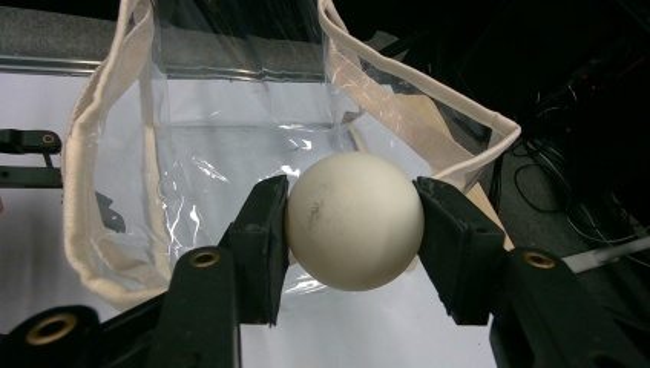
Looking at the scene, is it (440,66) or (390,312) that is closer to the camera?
(390,312)

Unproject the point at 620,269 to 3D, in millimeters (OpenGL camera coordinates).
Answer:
(1175, -340, -1316)

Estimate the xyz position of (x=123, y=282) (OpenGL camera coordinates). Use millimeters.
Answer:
(-75, -37, -123)

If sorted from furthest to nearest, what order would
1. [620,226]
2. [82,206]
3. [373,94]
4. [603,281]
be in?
[620,226] > [603,281] > [373,94] > [82,206]

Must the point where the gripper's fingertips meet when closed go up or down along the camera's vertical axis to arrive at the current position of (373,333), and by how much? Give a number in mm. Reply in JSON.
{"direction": "down", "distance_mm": 135}

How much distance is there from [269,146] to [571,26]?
3.886 feet

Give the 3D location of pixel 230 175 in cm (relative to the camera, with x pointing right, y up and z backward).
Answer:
(-9.8, 0.8, -35.0)

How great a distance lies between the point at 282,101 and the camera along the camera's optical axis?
42.1cm

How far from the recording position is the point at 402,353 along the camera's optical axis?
12.30 inches

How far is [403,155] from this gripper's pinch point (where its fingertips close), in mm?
352

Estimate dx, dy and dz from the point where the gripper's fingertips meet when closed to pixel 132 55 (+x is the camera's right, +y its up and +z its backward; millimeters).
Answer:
(-124, 83, -86)

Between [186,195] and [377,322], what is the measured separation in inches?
8.76

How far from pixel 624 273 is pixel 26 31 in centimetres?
251.5

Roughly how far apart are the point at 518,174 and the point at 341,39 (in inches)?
58.93

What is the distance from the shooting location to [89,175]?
0.141 meters

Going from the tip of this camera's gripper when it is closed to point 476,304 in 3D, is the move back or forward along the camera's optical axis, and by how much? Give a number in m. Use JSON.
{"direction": "back", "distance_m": 0.041}

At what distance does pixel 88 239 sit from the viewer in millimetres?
127

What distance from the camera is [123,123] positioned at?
341 millimetres

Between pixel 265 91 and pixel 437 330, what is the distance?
0.336 metres

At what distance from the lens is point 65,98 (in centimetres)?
33.6

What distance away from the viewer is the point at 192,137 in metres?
0.359

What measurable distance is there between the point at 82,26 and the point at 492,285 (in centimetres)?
179.8

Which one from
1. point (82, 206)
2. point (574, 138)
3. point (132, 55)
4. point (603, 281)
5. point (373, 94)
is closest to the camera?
point (82, 206)

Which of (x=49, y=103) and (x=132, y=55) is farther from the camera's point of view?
(x=49, y=103)

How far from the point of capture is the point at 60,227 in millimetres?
277

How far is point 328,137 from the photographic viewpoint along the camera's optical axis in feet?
1.376

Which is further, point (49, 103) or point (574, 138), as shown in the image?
point (574, 138)
